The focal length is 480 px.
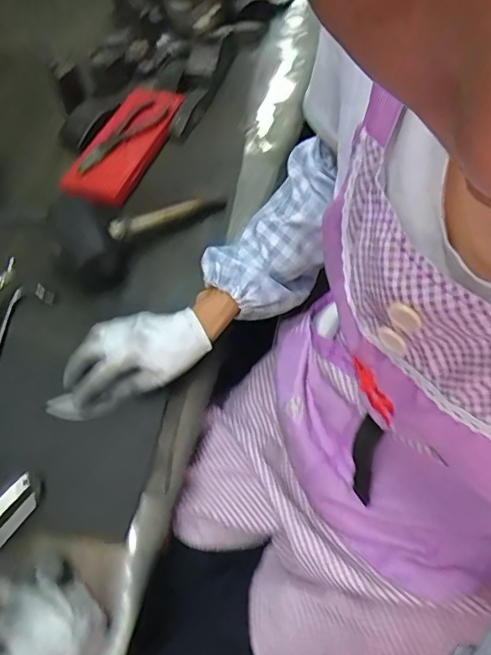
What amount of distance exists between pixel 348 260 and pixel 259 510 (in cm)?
31.0

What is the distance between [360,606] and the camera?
0.435 metres

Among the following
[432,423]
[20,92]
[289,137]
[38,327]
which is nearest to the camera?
[432,423]

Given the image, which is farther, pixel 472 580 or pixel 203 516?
pixel 203 516

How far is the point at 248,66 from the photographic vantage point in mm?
1029

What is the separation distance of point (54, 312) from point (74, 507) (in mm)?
238

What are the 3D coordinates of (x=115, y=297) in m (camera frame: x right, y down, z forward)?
(-0.165, -0.038, 0.611)

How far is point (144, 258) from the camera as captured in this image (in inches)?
25.00

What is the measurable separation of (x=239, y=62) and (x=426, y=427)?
3.148 ft

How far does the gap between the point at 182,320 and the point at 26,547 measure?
0.254m

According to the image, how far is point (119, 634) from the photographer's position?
1.313 ft

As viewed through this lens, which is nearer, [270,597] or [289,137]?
[270,597]

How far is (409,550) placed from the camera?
42.0 cm

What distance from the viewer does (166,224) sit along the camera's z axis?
0.653m

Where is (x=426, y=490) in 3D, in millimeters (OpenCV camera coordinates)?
(145, 131, 386)

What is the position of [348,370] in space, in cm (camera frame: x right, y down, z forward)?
(9.2, 3.8, 43.0)

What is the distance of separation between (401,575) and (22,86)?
1.113 metres

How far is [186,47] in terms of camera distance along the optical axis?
94.9 centimetres

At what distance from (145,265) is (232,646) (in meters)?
0.457

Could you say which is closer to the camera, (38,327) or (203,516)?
(203,516)

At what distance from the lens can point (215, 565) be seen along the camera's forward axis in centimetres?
56.9

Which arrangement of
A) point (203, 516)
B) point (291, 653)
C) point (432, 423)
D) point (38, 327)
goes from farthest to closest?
1. point (38, 327)
2. point (203, 516)
3. point (291, 653)
4. point (432, 423)

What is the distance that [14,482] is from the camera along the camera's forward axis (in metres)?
0.431
